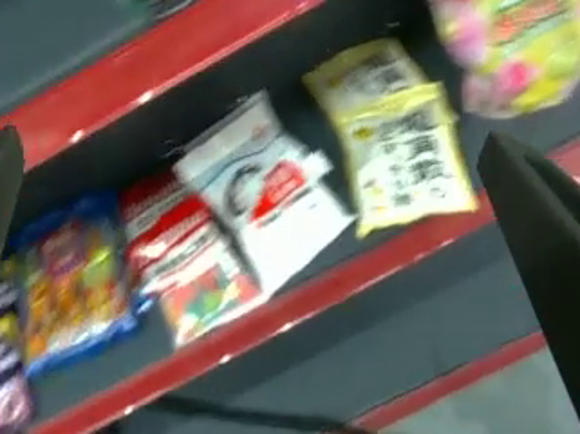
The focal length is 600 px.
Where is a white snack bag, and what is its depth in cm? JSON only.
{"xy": [250, 169], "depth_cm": 76.9}
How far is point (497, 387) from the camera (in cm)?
101.8
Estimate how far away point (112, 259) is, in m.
0.803
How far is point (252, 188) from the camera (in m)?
0.755
